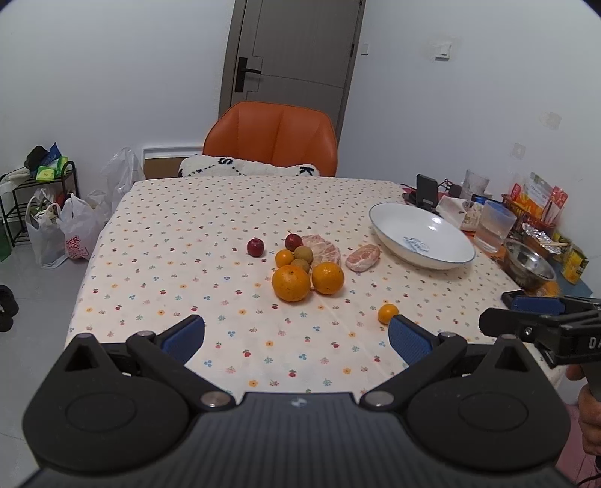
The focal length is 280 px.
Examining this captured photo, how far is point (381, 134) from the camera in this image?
1.50m

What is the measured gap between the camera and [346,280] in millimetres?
364

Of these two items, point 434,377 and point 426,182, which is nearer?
point 434,377

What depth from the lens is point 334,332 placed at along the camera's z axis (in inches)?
11.19

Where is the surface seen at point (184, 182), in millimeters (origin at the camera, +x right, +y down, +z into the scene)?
(-249, -151, 565)

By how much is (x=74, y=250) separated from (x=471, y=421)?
67.40 inches

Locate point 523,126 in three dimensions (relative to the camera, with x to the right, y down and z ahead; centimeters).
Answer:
(82.6, -45.7, 69.5)

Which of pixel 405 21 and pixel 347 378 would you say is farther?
pixel 405 21

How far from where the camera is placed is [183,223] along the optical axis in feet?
1.37

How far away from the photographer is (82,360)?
0.07 metres

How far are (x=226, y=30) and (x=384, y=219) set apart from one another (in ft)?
5.26

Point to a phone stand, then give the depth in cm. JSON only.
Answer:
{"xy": [426, 190], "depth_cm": 64.1}

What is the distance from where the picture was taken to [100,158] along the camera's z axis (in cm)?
139.9

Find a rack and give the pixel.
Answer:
(45, 183)

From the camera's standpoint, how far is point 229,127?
2.949 ft

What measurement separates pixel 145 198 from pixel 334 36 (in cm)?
177.1

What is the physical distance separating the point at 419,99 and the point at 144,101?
1.57 meters

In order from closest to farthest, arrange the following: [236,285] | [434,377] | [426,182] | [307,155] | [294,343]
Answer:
[434,377]
[294,343]
[236,285]
[426,182]
[307,155]

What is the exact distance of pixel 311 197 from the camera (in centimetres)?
58.6
